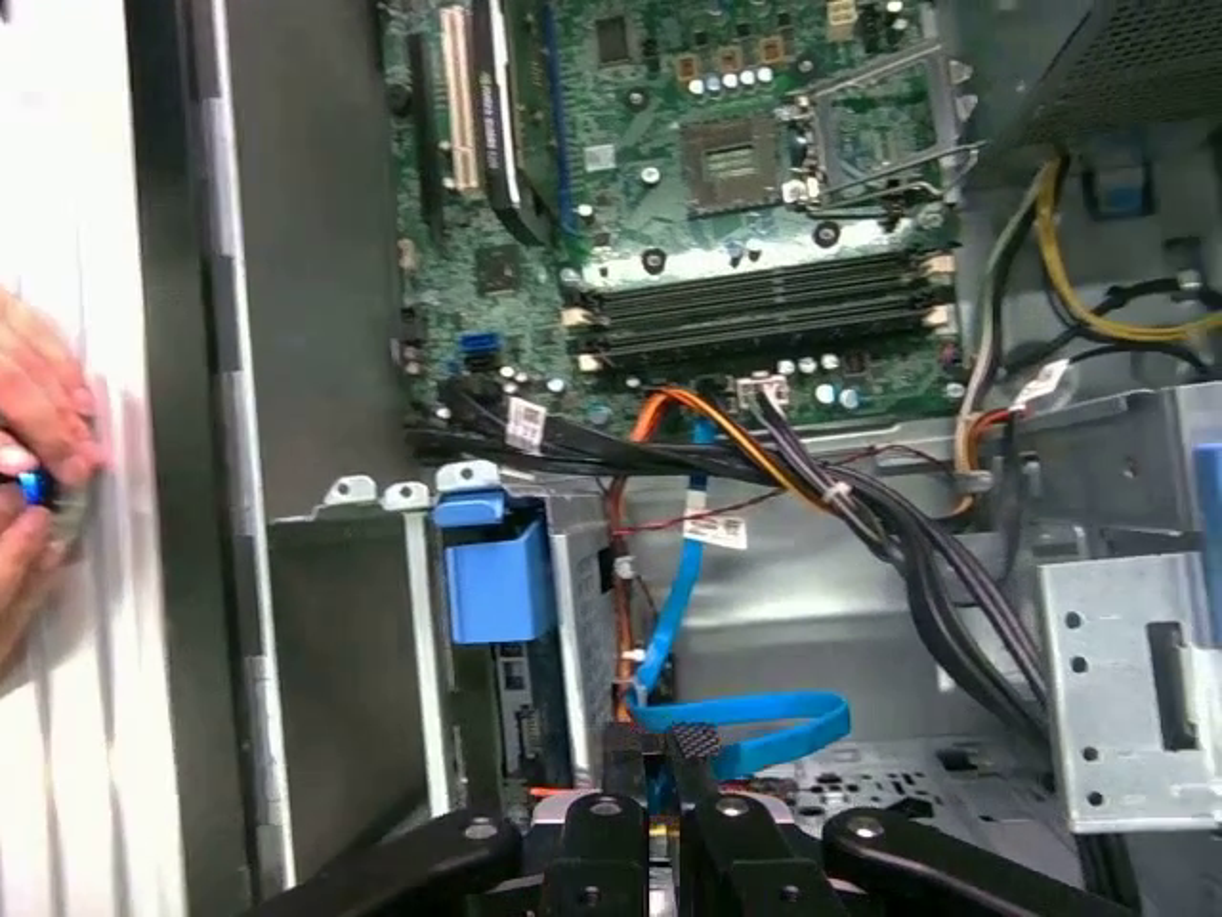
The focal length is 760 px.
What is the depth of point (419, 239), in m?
0.36
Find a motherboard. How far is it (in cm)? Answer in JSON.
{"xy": [690, 191], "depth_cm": 33.5}
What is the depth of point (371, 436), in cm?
30.9
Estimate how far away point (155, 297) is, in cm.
20.2
